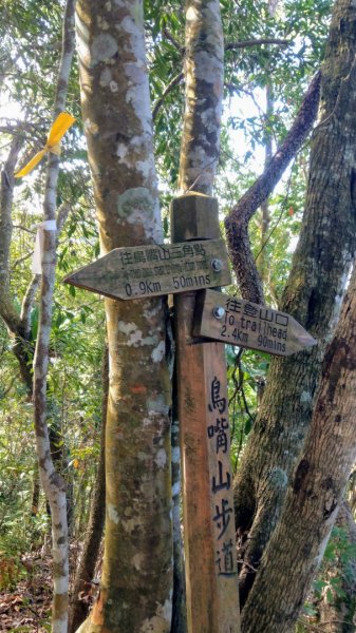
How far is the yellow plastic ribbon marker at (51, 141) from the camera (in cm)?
213.7
